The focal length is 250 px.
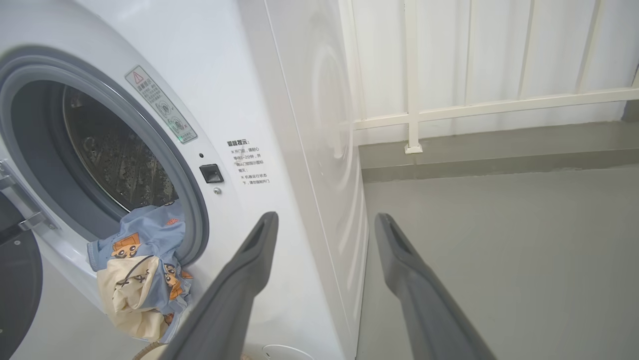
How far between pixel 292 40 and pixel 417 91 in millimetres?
583

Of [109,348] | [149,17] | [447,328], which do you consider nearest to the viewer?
[447,328]

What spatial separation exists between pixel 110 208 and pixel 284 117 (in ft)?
1.151

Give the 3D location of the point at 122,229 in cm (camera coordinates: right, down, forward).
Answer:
(-24.9, 6.3, 30.4)

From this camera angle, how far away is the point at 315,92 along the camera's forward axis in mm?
249

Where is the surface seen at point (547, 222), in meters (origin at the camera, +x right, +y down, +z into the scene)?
(0.503, 0.095, 0.522)

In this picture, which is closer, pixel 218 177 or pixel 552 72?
pixel 218 177

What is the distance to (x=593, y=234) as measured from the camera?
1.552ft

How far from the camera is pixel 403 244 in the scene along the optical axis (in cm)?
8.4

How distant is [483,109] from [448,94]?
10.5 cm

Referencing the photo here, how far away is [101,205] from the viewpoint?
1.161 feet

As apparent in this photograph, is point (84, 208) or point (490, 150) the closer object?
point (84, 208)

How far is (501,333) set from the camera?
0.385 metres

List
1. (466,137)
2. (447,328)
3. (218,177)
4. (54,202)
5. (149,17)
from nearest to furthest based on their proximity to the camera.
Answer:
(447,328) → (149,17) → (218,177) → (54,202) → (466,137)

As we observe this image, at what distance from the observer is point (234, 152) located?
0.181 m

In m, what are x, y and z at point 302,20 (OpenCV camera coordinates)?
(-0.015, -0.139, 0.212)

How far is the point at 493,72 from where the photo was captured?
0.634 m

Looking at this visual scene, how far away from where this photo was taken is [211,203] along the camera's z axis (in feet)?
0.776

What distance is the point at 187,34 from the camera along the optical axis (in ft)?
0.475

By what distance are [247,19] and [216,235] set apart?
207mm

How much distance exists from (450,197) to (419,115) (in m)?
0.250

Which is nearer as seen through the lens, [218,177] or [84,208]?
[218,177]

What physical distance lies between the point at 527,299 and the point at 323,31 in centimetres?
54.0
